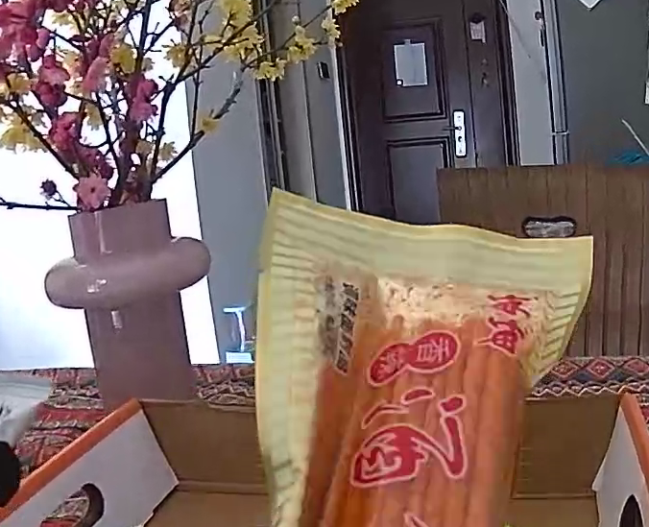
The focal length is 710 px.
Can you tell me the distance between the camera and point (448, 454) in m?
0.133

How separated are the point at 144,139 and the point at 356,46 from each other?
435.5cm

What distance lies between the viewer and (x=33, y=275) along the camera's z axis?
3.159 m

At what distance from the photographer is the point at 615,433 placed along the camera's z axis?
383mm

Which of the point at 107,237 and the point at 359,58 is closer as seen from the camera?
the point at 107,237

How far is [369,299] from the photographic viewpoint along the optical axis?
0.171m

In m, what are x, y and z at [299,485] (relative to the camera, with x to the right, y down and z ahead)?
(-0.005, 0.042, 0.131)

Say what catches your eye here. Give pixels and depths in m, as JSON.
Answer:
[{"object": "pink vase", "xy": [133, 309], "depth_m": 0.586}, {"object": "long orange snack bag", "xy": [406, 481], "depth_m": 0.129}]

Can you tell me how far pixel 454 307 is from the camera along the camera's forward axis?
16.7cm

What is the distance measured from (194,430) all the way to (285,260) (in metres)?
0.326

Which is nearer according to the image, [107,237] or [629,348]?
[107,237]

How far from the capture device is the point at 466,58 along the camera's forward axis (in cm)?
462.2

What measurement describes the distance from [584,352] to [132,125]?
0.900m

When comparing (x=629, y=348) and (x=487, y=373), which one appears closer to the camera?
(x=487, y=373)

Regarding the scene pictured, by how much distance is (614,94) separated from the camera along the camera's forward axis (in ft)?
9.286

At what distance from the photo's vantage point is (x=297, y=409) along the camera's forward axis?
0.146 metres

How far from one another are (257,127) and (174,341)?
308.8 cm

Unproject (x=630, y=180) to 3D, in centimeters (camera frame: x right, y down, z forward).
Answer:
(50.8, -15.2, 112.4)
